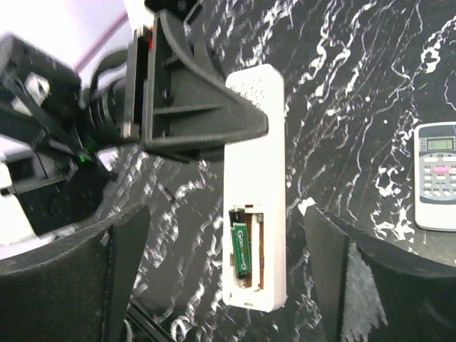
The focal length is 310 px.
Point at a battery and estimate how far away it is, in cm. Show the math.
Location: (239, 233)
Endpoints: (237, 208), (245, 279)
Size in pixels = √((245 - 237)² + (279 - 208)²) = 71 px
Physical size ≈ 4.2 cm
Distance = focal length · physical size / size in pixels = 310 · 4.2 / 71 = 18.3 cm
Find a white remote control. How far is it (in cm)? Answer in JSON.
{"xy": [443, 197], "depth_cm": 34.8}
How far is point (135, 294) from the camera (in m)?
0.530
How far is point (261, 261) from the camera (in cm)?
18.2
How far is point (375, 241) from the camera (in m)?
0.095
